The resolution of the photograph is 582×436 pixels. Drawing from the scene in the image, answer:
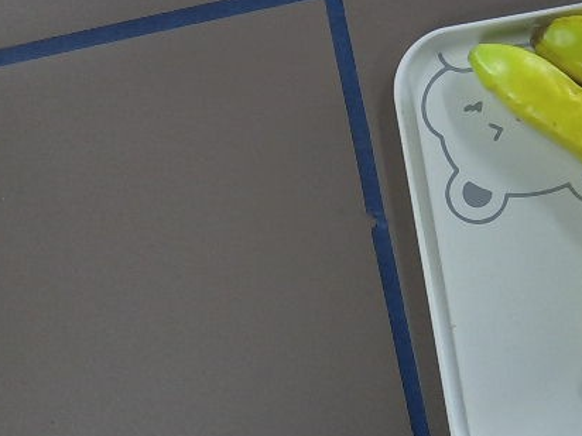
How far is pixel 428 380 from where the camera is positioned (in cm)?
38.0

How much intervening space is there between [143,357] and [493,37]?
276 millimetres

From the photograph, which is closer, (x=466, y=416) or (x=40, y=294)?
(x=466, y=416)

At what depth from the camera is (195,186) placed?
0.390 meters

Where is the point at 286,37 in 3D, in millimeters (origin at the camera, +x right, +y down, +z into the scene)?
(-3, -104, 375)

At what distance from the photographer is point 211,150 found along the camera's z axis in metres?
0.386

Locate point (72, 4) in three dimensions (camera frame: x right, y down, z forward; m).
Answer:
(-0.126, -0.124, 0.390)

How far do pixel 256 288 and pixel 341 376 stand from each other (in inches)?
2.81

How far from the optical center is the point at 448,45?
0.361 m

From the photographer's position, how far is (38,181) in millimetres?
401

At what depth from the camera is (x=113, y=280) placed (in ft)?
1.314

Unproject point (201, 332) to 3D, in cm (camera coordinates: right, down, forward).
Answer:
(-5.3, 6.8, 39.6)

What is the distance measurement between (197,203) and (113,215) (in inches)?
1.98

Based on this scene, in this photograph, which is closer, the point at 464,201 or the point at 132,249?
the point at 464,201

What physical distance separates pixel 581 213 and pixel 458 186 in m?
0.071

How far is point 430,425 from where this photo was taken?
0.382 meters

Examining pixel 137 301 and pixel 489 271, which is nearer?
pixel 489 271

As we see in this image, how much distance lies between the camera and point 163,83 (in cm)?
38.7

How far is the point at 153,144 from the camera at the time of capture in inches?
15.38

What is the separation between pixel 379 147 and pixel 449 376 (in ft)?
0.452

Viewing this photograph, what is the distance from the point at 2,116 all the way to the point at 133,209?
0.095 m
